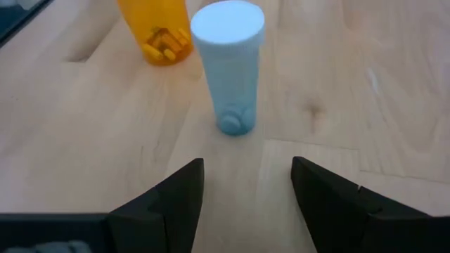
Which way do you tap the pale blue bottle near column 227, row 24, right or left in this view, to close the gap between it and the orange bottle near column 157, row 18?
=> Left.
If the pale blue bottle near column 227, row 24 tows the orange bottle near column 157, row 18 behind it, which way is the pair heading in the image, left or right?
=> Right.
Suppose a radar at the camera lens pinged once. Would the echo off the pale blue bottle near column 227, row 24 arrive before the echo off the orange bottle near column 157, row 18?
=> Yes.
